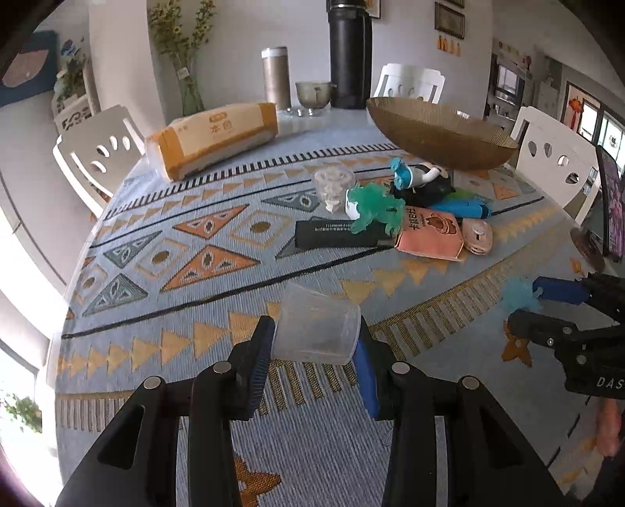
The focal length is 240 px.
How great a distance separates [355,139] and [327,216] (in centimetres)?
23.2

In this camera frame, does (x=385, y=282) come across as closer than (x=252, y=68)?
Yes

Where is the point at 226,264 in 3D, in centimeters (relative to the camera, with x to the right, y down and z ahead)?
(-6.5, 0.3, 18.0)

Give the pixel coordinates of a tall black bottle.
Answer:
[350,55]

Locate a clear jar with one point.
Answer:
[332, 185]

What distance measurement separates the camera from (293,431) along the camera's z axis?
9.9 cm

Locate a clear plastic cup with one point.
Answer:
[316, 325]

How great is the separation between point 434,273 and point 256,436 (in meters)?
0.162

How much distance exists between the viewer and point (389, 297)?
0.506 ft

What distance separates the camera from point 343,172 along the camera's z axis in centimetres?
24.9

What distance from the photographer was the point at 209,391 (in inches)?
2.43

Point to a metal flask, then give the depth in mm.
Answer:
[275,77], 477 mm

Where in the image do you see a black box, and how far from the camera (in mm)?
[332,233], 182 mm

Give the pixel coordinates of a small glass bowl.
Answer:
(314, 94)

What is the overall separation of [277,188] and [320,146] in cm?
14.0

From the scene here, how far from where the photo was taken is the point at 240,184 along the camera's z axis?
0.267 metres

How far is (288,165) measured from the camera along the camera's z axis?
0.295 m

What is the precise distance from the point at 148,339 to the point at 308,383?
113mm

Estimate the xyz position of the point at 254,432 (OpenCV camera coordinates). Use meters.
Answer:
(-0.029, 0.089, 0.099)

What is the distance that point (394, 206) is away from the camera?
17.4 cm

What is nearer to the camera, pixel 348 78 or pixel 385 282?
pixel 385 282

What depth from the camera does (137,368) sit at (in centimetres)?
11.8

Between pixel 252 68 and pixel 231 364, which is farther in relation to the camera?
pixel 252 68
